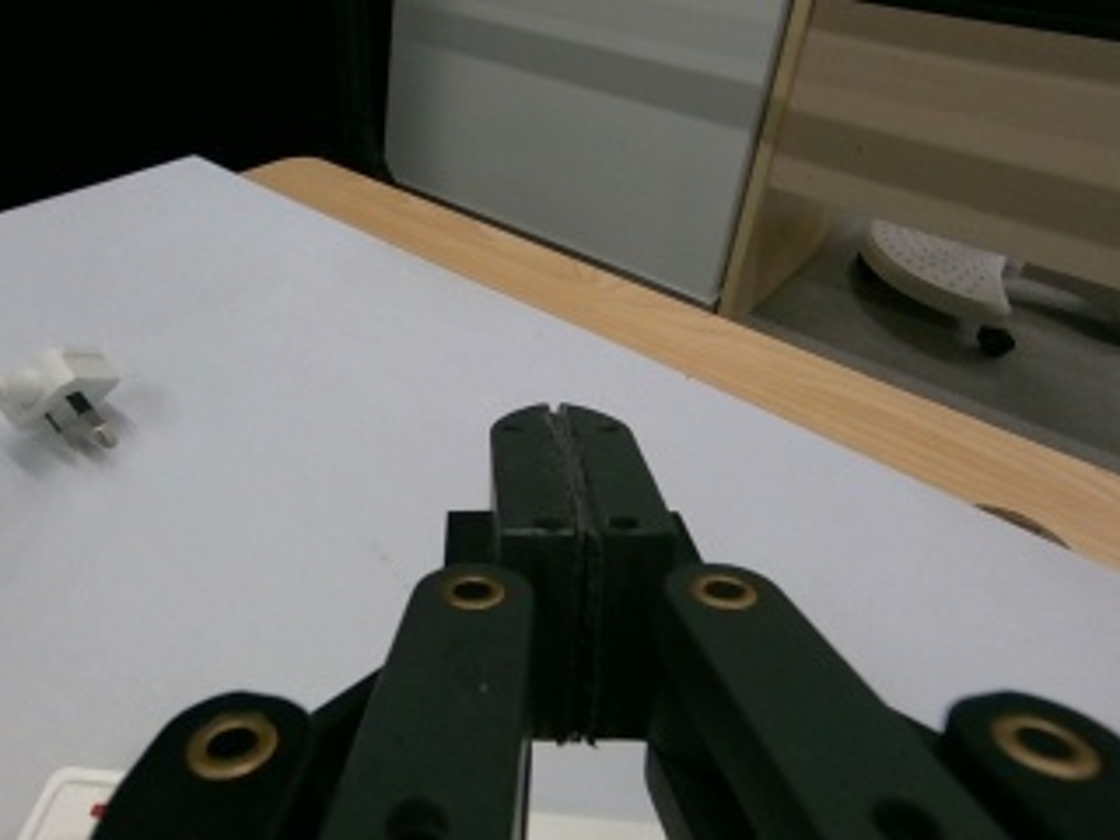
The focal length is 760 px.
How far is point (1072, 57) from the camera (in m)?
1.036
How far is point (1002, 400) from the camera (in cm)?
142.7
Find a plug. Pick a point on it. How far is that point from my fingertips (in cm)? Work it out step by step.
Where the fingertips would meet: pixel (548, 464), depth ≈ 11.2 cm
Plug: pixel (54, 390), depth ≈ 27.9 cm
Forward = object depth - fingertip depth = 27.9 - 11.2 = 16.7 cm
Right of the fingertips ≈ -16.9 cm
Down from the fingertips ≈ -1.7 cm
Total distance = sqrt(forward^2 + right^2 + down^2) = sqrt(16.7^2 + (-16.9)^2 + (-1.7)^2) = 23.8 cm
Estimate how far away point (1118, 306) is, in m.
1.609
